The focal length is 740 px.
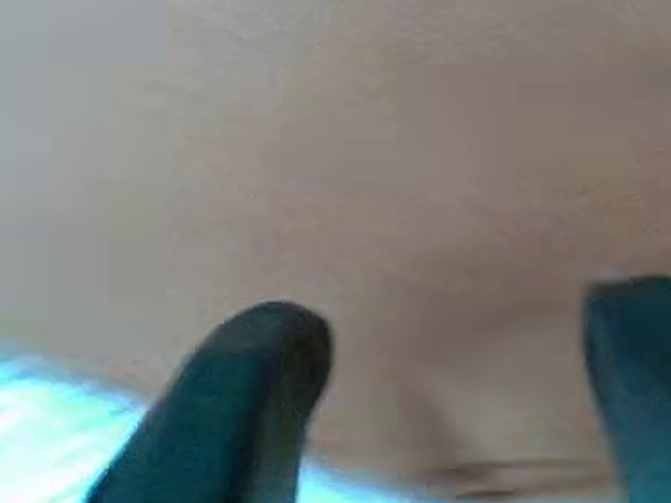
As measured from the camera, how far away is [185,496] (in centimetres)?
6.2

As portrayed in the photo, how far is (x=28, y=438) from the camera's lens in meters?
0.295

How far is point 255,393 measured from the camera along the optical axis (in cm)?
7.3

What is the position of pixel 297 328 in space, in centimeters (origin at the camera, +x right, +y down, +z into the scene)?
(-0.5, 1.0, 9.2)

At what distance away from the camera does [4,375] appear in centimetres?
30.8

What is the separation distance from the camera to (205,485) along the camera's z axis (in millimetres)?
63

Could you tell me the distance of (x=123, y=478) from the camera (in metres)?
0.065

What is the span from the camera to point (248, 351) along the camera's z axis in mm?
80

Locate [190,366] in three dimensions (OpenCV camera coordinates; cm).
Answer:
(-1.5, 1.2, 8.0)

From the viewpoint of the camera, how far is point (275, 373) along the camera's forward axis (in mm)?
78

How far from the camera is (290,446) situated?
3.14 inches

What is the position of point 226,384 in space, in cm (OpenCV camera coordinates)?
(-1.1, 1.3, 7.4)
